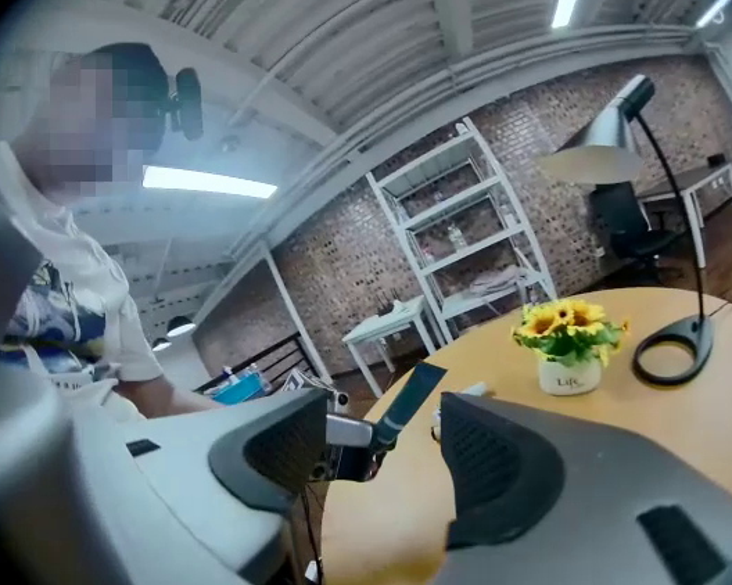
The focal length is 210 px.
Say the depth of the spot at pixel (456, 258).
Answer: 157.0 cm
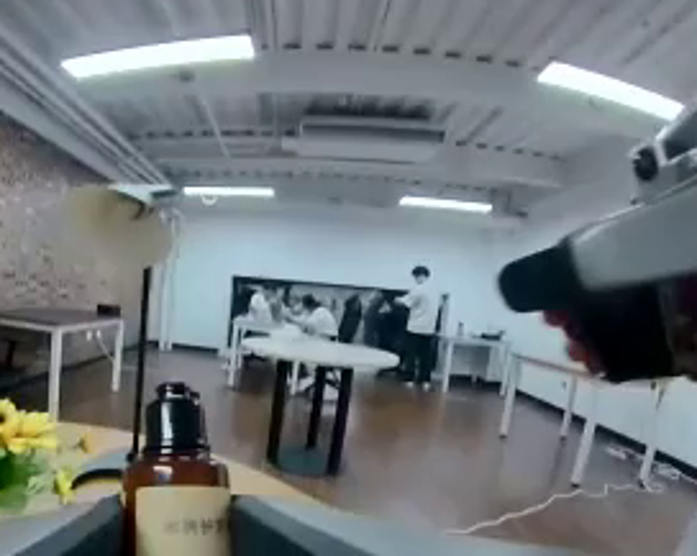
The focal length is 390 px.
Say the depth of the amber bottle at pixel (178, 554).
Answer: 8.2 cm
